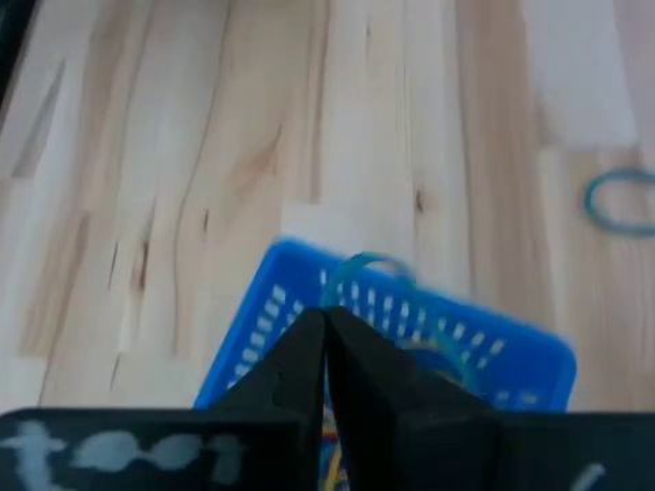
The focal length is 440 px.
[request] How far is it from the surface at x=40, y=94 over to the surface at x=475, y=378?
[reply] roughly 13.5 in
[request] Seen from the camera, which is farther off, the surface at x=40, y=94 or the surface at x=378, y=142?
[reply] the surface at x=40, y=94
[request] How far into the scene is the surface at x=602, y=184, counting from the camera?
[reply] roughly 8.7 in
